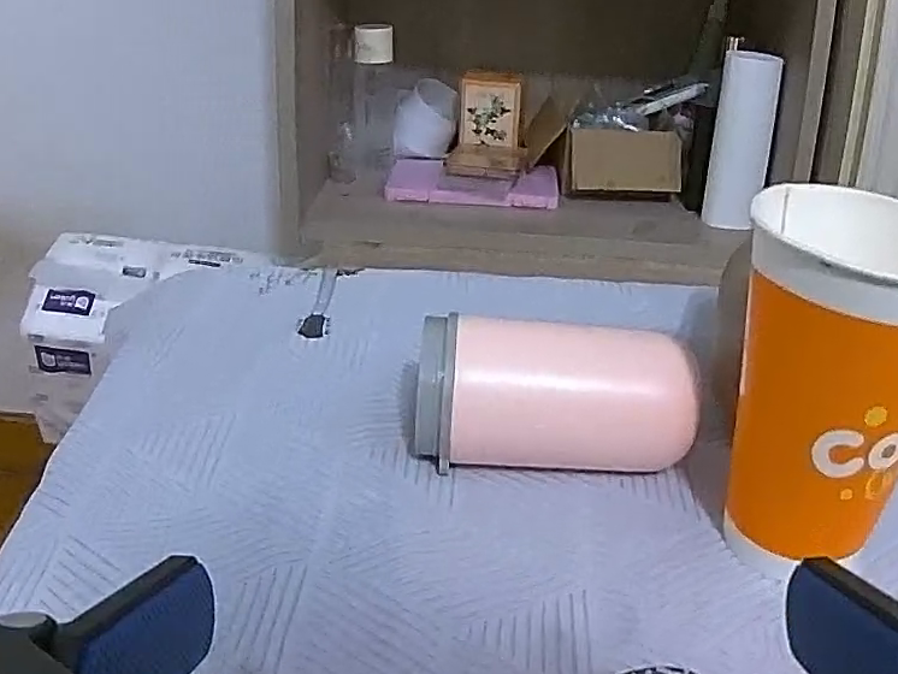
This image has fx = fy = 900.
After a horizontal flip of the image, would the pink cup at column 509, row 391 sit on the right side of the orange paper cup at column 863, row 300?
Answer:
yes
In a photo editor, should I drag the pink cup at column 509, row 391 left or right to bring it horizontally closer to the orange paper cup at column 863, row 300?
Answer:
right
